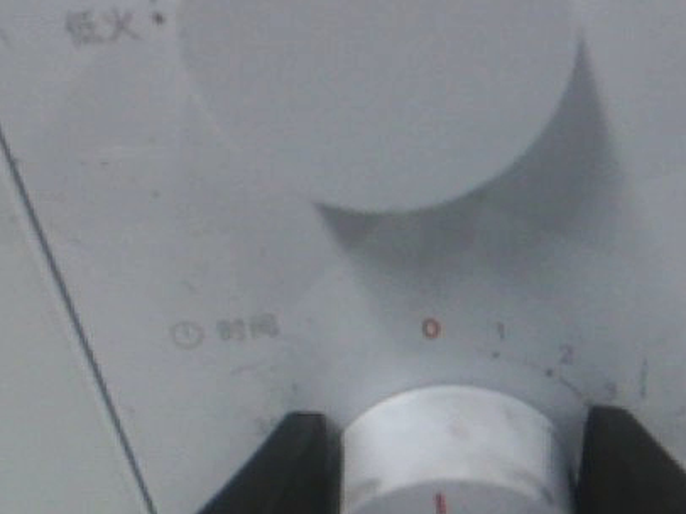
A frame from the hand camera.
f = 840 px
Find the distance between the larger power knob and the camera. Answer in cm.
Approx. 7.8 cm.

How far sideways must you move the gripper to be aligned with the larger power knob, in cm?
0.7 cm left.

